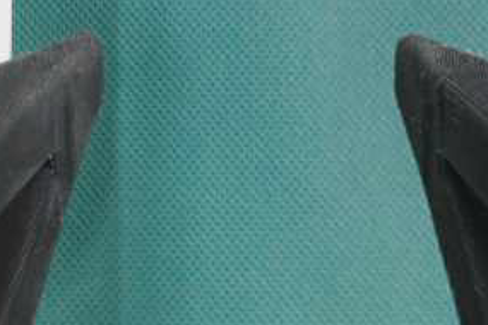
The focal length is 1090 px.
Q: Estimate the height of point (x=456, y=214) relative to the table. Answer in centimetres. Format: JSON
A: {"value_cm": 10.7}
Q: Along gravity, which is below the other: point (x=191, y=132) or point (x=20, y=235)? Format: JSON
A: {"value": "point (x=191, y=132)"}
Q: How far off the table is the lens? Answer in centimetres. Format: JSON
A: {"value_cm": 22.2}
